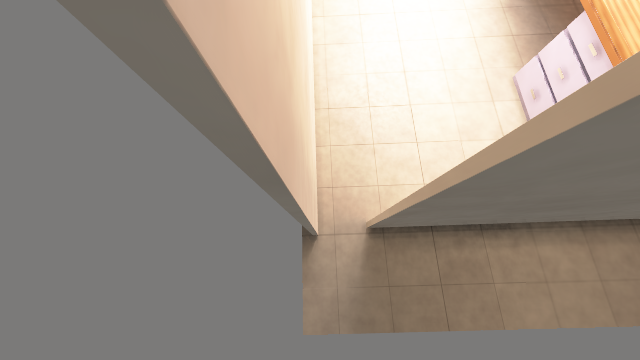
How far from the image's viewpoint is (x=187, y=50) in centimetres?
13.1

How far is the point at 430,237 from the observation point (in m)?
2.053

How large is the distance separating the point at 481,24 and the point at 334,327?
12.302ft

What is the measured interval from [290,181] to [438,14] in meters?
3.497

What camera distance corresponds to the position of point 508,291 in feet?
6.266

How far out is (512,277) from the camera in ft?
6.365

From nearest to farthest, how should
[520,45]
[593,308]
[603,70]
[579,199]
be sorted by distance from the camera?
[579,199] < [603,70] < [593,308] < [520,45]

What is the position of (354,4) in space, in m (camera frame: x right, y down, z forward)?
(0.446, -2.271, 2.908)

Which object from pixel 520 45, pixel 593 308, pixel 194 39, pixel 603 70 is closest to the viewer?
pixel 194 39

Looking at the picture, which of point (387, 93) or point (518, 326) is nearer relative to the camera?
point (518, 326)

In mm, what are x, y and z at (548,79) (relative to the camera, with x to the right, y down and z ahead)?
(2116, -931, 2081)

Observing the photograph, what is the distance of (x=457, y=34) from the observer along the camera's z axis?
2721 millimetres

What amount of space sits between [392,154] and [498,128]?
1.159 meters

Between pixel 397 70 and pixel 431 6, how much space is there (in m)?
1.116

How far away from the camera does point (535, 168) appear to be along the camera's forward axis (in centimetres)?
52.8

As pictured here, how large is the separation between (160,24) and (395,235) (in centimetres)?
218.1

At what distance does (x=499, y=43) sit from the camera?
8.744 feet

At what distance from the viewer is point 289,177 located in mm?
464

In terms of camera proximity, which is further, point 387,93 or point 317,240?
point 387,93

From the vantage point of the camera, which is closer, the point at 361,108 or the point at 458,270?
the point at 458,270

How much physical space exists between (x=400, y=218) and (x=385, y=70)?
192.2cm

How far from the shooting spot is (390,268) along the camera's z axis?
6.518 ft

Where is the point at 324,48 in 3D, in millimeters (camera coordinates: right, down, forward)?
(54, -1588, 2714)
